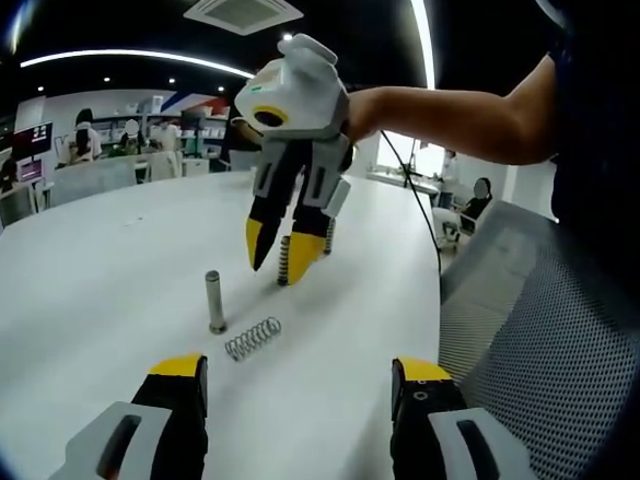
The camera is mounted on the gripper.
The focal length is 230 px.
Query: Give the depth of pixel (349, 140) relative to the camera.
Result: 18.2 centimetres
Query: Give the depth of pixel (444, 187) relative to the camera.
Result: 349.0 centimetres
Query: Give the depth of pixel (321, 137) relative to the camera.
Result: 17.9 centimetres
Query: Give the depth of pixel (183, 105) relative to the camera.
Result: 380.2 centimetres
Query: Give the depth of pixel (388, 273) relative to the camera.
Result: 34.0 centimetres
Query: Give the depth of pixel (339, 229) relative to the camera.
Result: 51.1 centimetres
